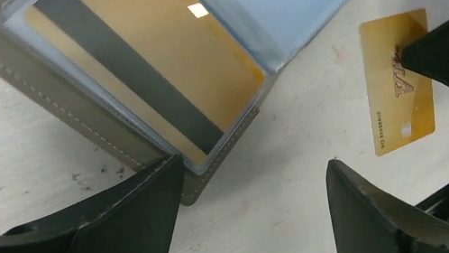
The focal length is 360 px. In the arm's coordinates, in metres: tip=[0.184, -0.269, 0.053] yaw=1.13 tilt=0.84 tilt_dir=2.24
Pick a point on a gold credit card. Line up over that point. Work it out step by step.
Gold credit card: at (399, 94)
Going straight down, the gripper lands at: (225, 148)
Gap right in the image: about 0.117 m
Gap up in the image: about 0.026 m
Image right, in the arm's axes = (cos(yaw), sin(yaw)) = (cos(1.13), sin(1.13)) = (0.427, 0.904)
Image up, in the arm's axes = (-sin(yaw), cos(yaw)) = (-0.904, 0.427)
Move = gap right * image right + gap up * image up = 0.117 * (0.427, 0.904) + 0.026 * (-0.904, 0.427) = (0.026, 0.117) m
Target = tip + move = (0.184, -0.269) + (0.026, 0.117) = (0.210, -0.152) m
Length of the move = sqrt(0.026^2 + 0.117^2) = 0.120 m
Lined up before moving (within 0.02 m)? 0.120 >= 0.02, so no
